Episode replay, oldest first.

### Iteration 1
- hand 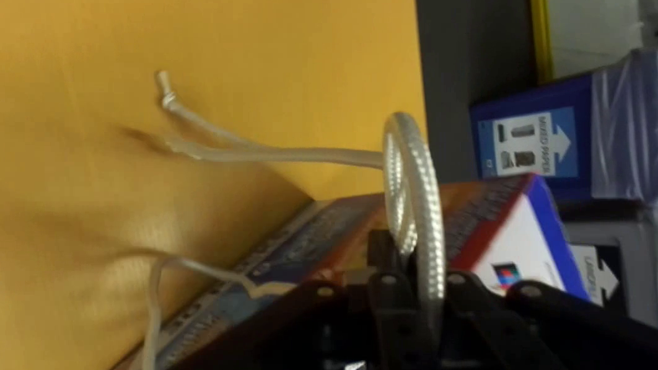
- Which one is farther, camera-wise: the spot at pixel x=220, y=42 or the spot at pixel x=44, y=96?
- the spot at pixel x=220, y=42
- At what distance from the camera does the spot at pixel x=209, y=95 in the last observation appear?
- 387 mm

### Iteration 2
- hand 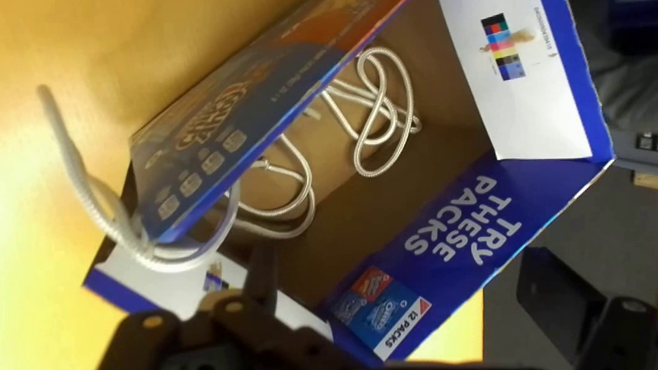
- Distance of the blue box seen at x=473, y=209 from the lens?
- 311 mm
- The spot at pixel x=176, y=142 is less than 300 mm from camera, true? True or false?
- true
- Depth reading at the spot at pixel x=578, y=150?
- 287 mm

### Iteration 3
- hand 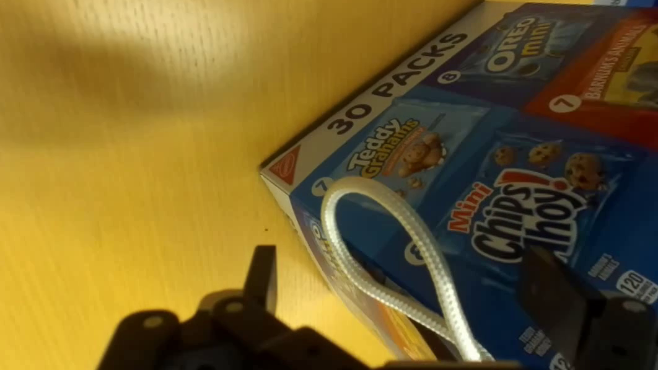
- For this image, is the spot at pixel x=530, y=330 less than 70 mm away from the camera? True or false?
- false
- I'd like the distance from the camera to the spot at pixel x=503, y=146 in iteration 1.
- 2106 mm
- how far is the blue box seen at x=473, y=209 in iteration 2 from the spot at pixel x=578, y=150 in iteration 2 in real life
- 72 mm
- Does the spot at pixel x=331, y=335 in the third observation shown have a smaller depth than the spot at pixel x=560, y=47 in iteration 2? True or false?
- false
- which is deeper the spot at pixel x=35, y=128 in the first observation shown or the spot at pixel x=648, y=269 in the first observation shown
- the spot at pixel x=648, y=269 in the first observation shown
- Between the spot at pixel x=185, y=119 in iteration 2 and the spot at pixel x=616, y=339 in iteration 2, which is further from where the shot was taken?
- the spot at pixel x=185, y=119 in iteration 2
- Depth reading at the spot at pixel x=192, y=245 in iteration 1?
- 372 mm
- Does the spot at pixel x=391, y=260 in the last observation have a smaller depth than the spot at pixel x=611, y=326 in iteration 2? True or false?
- false
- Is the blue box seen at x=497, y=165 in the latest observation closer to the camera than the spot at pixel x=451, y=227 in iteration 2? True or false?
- true
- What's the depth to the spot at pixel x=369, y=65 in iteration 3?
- 337 mm
